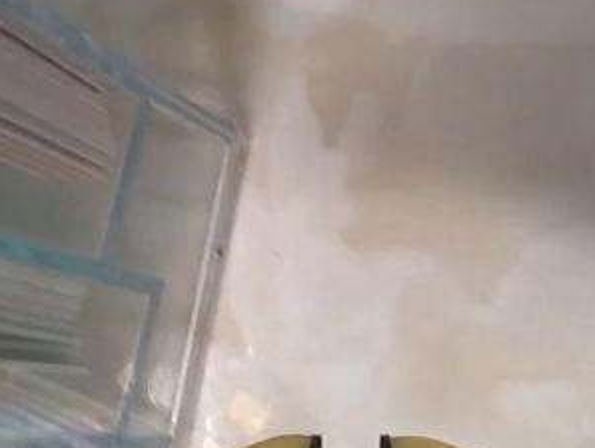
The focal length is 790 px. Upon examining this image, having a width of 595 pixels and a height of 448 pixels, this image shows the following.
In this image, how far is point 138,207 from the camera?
158mm

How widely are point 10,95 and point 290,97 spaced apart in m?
0.05

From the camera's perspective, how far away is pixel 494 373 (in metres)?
0.13

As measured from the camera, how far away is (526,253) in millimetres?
124

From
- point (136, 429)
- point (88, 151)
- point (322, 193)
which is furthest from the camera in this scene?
point (136, 429)

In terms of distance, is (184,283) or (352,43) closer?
(352,43)

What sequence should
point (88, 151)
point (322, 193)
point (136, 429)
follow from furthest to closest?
point (136, 429) → point (322, 193) → point (88, 151)

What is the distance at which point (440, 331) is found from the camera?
132mm

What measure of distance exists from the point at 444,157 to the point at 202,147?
4.7cm

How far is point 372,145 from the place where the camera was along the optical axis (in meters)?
0.13

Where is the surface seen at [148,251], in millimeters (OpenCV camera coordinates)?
(-29, 5, 159)

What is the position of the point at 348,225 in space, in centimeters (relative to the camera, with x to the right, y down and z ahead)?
(0.9, 0.0, 13.8)

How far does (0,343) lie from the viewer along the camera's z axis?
4.58 inches

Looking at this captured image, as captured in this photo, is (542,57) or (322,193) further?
(322,193)

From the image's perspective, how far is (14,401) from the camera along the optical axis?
122 mm

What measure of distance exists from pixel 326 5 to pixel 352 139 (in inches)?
0.93

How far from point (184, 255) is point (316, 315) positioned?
0.097ft

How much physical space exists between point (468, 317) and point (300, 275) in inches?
1.24

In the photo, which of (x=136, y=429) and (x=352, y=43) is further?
(x=136, y=429)

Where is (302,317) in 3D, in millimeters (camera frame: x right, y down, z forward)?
(1, 17, 144)

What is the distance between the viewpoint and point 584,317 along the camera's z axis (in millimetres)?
121

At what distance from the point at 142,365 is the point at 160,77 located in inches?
2.27

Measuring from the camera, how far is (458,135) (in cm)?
12.6
